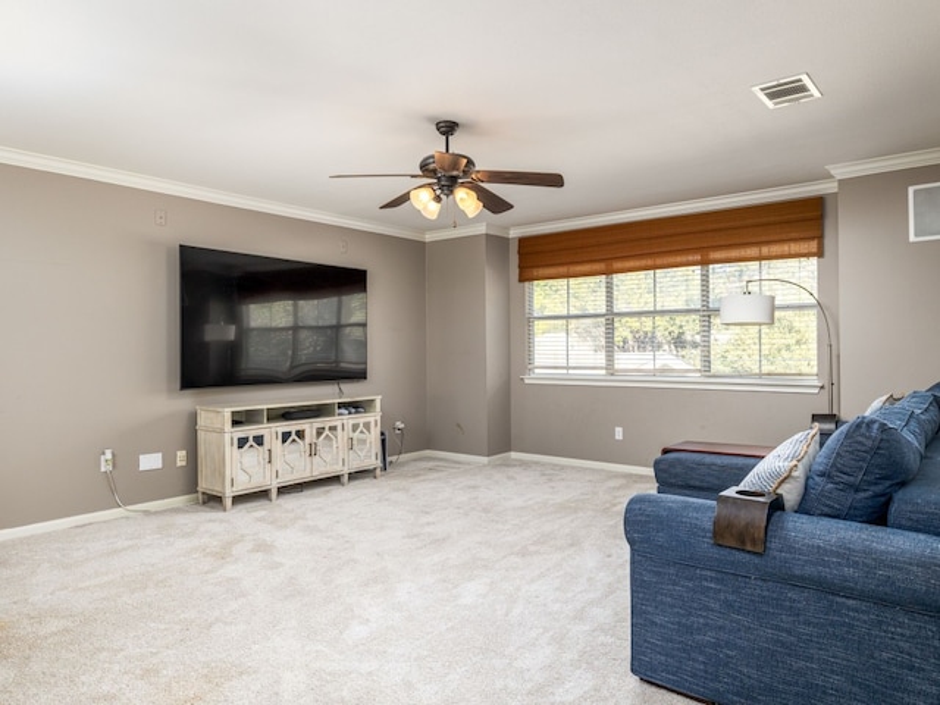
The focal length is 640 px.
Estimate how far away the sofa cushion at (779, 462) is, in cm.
206.8
